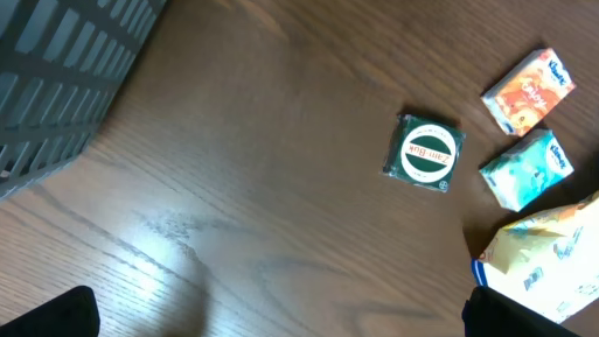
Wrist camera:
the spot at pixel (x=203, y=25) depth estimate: 14.0in
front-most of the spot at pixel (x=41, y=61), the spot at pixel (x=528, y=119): the spot at pixel (x=41, y=61)
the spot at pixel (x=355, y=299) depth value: 16.0in
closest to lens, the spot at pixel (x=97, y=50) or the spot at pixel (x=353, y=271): the spot at pixel (x=97, y=50)
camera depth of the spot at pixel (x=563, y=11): 15.9in
